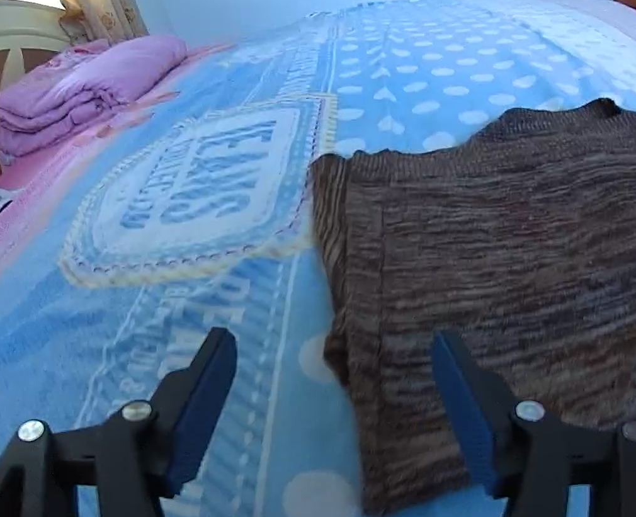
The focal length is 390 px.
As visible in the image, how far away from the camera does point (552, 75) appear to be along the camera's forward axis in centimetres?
36.8

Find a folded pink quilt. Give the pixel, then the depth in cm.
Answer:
(84, 90), 70.6 cm

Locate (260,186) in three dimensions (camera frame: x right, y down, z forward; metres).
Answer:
(-0.050, -0.062, 0.325)

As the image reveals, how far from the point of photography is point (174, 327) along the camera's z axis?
22.5cm

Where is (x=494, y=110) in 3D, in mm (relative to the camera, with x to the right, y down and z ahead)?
(179, -149, 343)

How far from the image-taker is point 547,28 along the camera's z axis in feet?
1.736

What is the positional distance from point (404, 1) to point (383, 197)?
3.743ft

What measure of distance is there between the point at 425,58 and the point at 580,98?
0.827 feet

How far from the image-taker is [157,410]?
75 millimetres

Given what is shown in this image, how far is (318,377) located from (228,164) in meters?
0.263

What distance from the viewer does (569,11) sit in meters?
0.639

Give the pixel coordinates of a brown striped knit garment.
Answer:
[581, 248]

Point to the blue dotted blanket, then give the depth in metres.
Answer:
[228, 311], 0.225 metres

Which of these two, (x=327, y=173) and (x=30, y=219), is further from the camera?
(x=30, y=219)

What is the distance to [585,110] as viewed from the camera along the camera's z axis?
28.1 centimetres

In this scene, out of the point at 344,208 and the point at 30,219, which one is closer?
the point at 344,208

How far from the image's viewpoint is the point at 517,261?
192mm

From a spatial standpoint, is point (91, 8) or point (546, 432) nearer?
point (546, 432)

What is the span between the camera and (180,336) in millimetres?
217

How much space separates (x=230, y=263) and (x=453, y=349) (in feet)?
0.614
